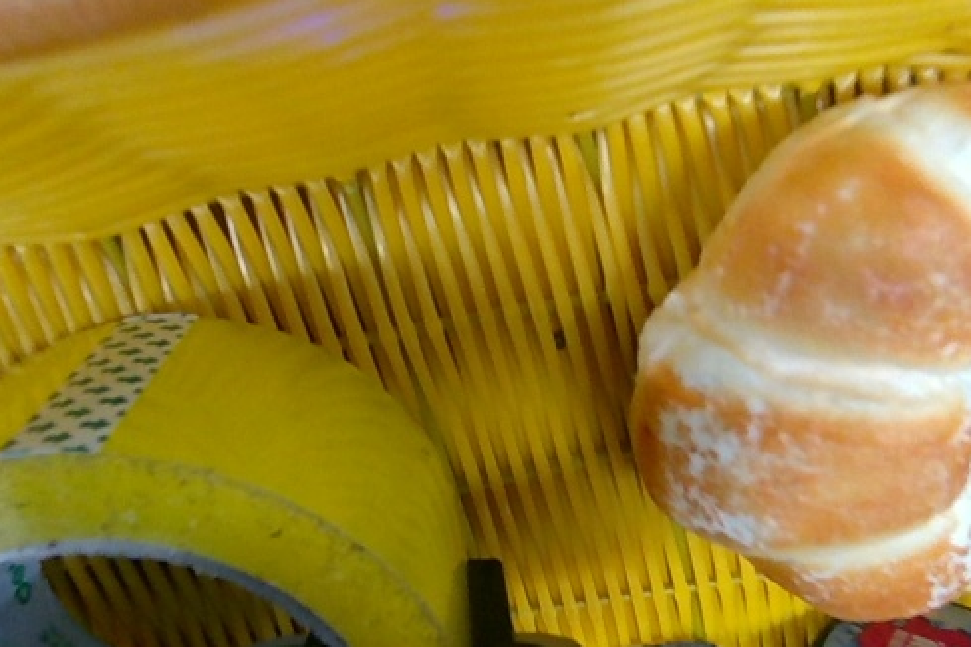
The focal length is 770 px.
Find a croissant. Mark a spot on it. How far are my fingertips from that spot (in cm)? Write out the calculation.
Where the fingertips would meet: pixel (422, 598), depth ≈ 16.4 cm
Croissant: pixel (811, 433), depth ≈ 11.1 cm
Forward = object depth - fingertip depth = 11.1 - 16.4 = -5.3 cm
Right of the fingertips ≈ 6.0 cm
Down from the fingertips ≈ -4.3 cm
Distance = √(forward² + right² + down²) = √((-5.3)² + 6.0² + (-4.3)²) = 9.1 cm
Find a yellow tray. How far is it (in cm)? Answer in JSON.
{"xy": [414, 106], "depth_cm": 11.4}
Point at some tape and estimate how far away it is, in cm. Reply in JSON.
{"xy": [215, 445], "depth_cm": 11.1}
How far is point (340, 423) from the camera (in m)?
0.133
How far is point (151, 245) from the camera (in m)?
0.144
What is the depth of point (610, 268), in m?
0.149
